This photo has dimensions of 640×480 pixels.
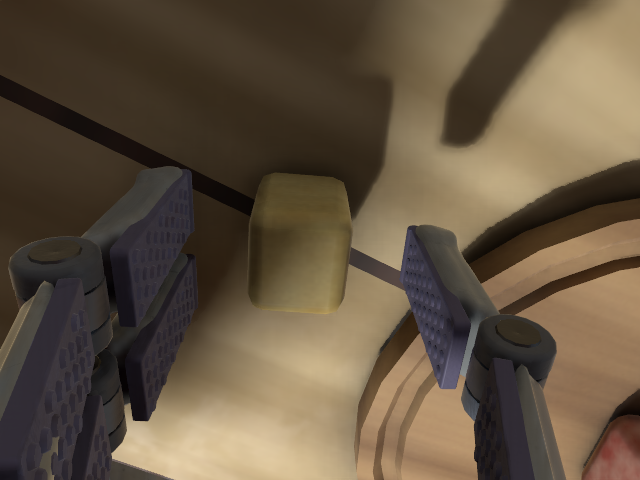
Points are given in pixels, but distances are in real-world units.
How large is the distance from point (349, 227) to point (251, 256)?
1.16 inches

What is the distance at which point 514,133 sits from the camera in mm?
168

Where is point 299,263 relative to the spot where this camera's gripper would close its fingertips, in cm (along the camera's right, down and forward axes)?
(0.0, -0.3, 1.1)

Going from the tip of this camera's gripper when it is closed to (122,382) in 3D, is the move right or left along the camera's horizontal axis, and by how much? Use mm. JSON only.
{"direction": "left", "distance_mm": 39}

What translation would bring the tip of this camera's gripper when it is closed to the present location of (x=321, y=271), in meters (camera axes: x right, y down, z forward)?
(0.006, 0.000, 0.012)

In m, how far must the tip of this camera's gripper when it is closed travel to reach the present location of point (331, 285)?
0.02

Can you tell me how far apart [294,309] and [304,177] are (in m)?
0.04

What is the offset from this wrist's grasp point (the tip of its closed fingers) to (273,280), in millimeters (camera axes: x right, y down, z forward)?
(-8, 2, 14)

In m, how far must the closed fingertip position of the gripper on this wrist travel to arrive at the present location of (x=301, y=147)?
0.06

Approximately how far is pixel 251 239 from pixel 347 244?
2.7 centimetres

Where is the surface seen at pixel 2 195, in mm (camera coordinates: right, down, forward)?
(-111, -16, 175)

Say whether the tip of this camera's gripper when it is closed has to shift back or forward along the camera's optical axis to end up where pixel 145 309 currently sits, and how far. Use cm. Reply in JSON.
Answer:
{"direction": "back", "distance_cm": 2.9}

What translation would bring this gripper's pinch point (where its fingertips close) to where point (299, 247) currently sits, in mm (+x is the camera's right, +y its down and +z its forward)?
(0, -7, 9)

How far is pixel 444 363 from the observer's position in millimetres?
107

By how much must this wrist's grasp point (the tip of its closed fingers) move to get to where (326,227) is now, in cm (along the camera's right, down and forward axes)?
(0.7, -1.3, 0.7)

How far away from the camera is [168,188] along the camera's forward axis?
4.82 inches

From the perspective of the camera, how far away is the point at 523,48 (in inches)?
6.13

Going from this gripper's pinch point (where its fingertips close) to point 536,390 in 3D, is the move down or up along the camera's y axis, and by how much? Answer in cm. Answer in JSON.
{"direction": "down", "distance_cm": 1.8}

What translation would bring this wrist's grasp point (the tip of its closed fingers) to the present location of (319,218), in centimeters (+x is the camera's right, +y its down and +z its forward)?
(0.5, -1.5, 0.8)

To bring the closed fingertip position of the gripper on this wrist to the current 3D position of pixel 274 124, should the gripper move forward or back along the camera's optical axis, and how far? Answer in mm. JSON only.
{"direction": "forward", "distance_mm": 33}
